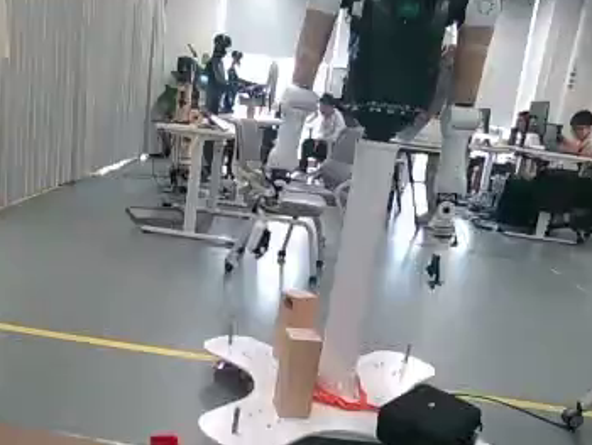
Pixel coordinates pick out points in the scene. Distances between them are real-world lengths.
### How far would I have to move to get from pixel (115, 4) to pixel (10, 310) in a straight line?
4.67 m

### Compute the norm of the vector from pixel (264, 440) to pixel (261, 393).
0.28 m

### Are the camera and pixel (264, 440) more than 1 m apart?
yes

